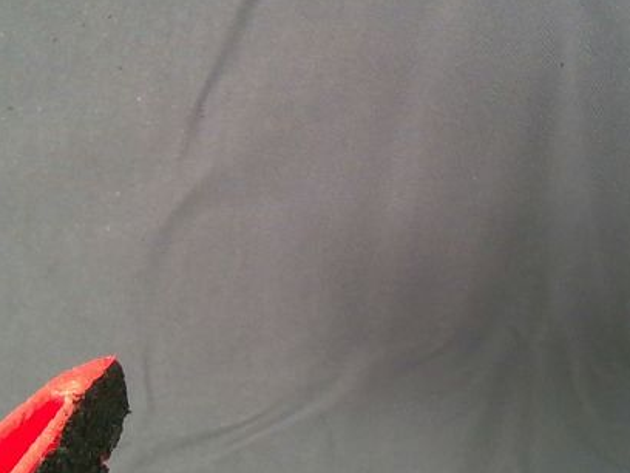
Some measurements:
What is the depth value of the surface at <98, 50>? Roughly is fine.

21 centimetres

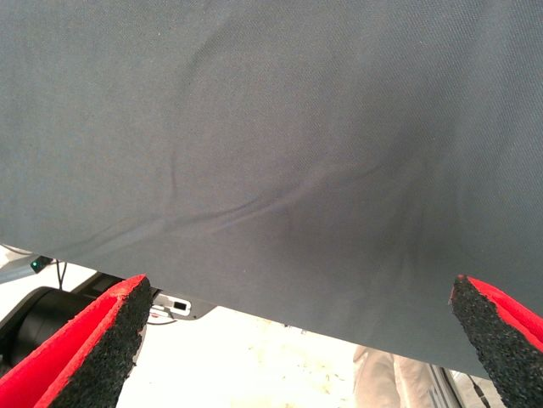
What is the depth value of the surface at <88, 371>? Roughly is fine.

7 centimetres

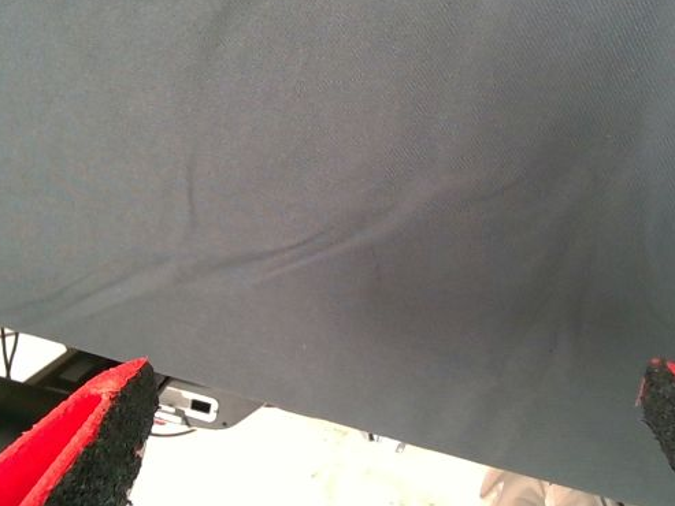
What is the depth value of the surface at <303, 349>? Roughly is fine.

23 centimetres

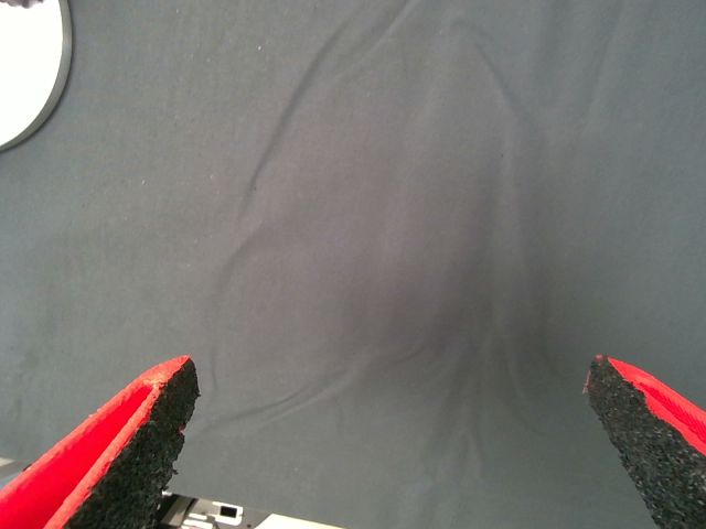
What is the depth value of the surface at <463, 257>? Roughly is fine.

23 centimetres

